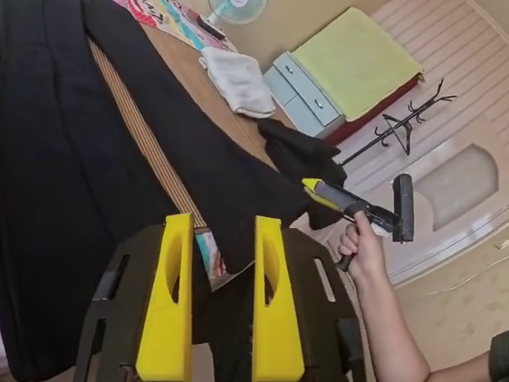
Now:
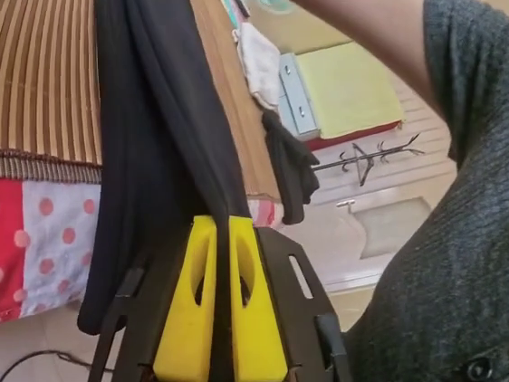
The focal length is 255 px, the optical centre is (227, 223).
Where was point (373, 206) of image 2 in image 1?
[429, 171]
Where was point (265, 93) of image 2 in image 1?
[252, 104]
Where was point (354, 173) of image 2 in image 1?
[396, 144]
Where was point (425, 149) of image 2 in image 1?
[456, 92]
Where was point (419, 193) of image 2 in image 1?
[470, 140]
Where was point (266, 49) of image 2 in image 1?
[237, 62]
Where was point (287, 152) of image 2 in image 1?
[294, 153]
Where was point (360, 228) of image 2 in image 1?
[423, 199]
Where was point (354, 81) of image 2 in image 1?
[358, 53]
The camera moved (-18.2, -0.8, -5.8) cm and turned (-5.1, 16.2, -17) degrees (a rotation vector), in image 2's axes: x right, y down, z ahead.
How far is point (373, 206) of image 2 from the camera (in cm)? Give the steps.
Match in image 1: (429, 171)
Lens distortion: too large to triangulate
Estimated depth ≈ 272.2 cm
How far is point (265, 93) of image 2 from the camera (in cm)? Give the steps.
Match in image 1: (252, 104)
Lens distortion: too large to triangulate
Estimated depth ≈ 101.0 cm
